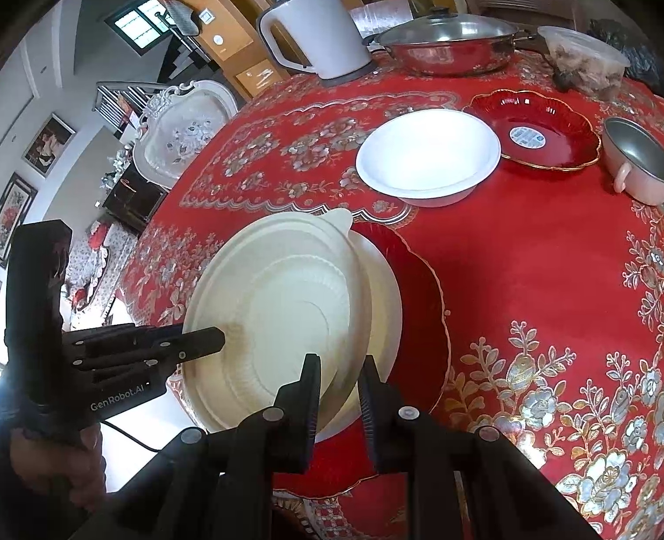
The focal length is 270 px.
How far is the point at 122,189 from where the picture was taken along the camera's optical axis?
2558 millimetres

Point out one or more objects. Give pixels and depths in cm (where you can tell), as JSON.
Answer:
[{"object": "white kettle", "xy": [314, 30]}, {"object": "plastic container", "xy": [585, 61]}, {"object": "large red gold-edged plate", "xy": [419, 297], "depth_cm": 14.8}, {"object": "small red plate", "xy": [533, 131], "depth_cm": 21.6}, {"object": "pink-handled metal cup", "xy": [637, 165]}, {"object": "white plate", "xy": [381, 297], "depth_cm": 14.1}]

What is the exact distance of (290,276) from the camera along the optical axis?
181 mm

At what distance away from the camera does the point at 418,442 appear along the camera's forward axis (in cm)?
6.1

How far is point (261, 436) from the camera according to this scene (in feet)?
0.215

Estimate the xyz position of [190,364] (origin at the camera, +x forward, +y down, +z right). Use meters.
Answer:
(0.168, 0.067, -0.104)

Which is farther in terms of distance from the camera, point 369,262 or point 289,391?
point 369,262

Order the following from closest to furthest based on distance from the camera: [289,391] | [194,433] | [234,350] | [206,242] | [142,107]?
[194,433], [289,391], [234,350], [206,242], [142,107]

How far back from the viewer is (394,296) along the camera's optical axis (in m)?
0.143

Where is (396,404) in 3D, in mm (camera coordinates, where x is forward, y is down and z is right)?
(84, 46, 23)

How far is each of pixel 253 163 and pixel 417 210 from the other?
340mm

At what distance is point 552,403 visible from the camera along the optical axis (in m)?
0.116

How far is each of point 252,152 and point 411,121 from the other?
34.8 cm

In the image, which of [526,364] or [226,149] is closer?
[526,364]

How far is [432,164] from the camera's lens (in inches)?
9.90

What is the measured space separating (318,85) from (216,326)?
2.037ft

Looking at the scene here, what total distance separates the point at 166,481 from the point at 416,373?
0.406 feet

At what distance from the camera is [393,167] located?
253mm
